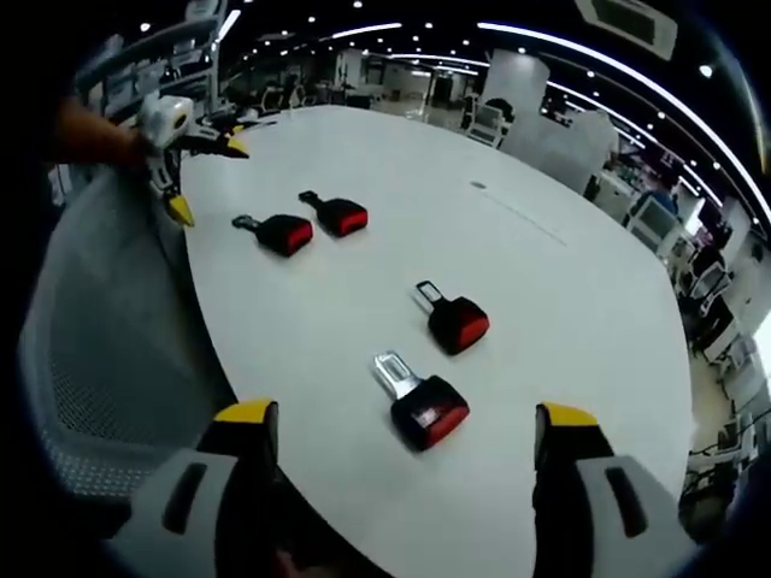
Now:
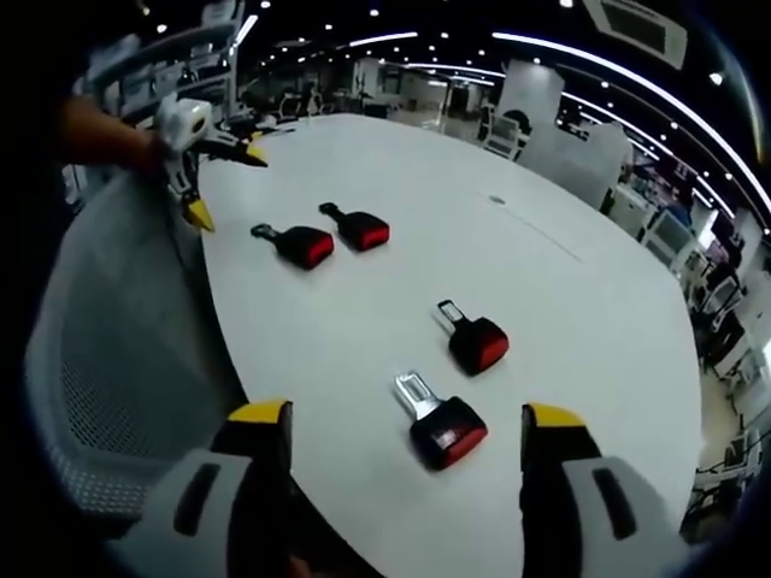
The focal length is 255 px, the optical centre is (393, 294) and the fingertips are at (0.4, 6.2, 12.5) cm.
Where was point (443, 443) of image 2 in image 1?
[424, 421]
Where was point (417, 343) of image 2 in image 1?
[395, 324]
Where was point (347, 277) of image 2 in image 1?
[326, 263]
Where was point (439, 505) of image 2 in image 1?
[424, 487]
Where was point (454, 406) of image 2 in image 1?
[435, 385]
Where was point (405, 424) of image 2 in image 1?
[386, 404]
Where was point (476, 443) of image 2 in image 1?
[458, 422]
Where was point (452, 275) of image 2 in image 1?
[431, 257]
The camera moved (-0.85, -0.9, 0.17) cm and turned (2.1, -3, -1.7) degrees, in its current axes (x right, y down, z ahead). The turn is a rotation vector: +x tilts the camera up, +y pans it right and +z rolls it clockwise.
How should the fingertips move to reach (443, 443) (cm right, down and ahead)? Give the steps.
Match in image 1: (424, 421)
Lens distortion: too large to triangulate
Estimated depth ≈ 16.2 cm
Right of the camera ≈ 3.7 cm
Down from the camera ≈ 10.9 cm
From the fingertips = (right, down, depth) − fingertips = (3.7, 10.9, 16.2) − (0.4, 6.2, 12.5) = (3.3, 4.7, 3.7) cm
Is that point where the fingertips would close? no
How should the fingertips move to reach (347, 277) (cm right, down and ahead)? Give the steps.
Match in image 1: (326, 263)
Lens distortion: small
Without the rotation = (326, 263) rotated by (-2.1, 3, 1.7) degrees = (341, 271)
Disparity in x = 341 − 347 = -6 px, too small to triangulate
Estimated depth ≈ 31.1 cm
Right of the camera = (x − centre x) × depth ÷ focal length = (347 − 393) × 31.1 ÷ 255 = -5.6 cm
Down from the camera = (y − centre y) × depth ÷ focal length = (277 − 294) × 31.1 ÷ 255 = -2.1 cm
From the fingertips = (right, down, depth) − fingertips = (-5.6, -2.1, 31.1) − (0.4, 6.2, 12.5) = (-6.0, -8.3, 18.6) cm
Is that point where the fingertips would close? no
